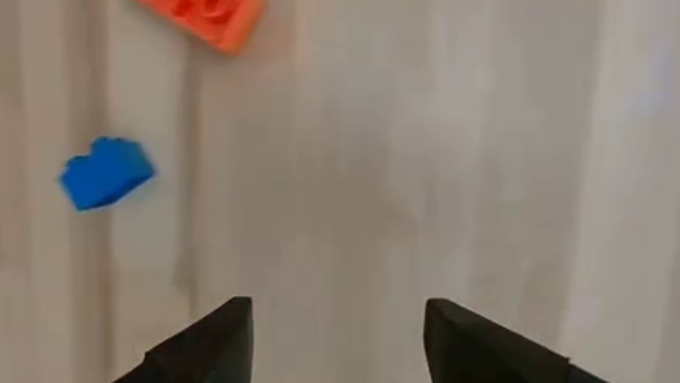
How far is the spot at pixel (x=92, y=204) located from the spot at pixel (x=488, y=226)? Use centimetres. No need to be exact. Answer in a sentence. In the real scene, the spot at pixel (x=92, y=204) and the spot at pixel (x=488, y=226) are separated by 19 centimeters, point to point.
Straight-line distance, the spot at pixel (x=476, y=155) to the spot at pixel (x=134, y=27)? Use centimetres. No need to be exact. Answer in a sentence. As the crow flies, the spot at pixel (x=476, y=155) to the spot at pixel (x=134, y=27) is 18 centimeters.
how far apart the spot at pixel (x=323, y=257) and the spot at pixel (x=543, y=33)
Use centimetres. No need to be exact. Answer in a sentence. Measured in 3D, the distance from the spot at pixel (x=323, y=257) to the spot at pixel (x=543, y=33) is 15 centimeters.
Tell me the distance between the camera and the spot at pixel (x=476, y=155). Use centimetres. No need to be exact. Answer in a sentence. Looking through the camera, the spot at pixel (x=476, y=155) is about 25 centimeters away.
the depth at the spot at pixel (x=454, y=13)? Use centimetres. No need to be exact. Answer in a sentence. From the lens, the spot at pixel (x=454, y=13) is about 25 centimeters away.
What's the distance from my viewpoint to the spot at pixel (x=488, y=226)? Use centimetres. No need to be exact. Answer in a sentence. Looking through the camera, the spot at pixel (x=488, y=226) is about 26 centimeters away.
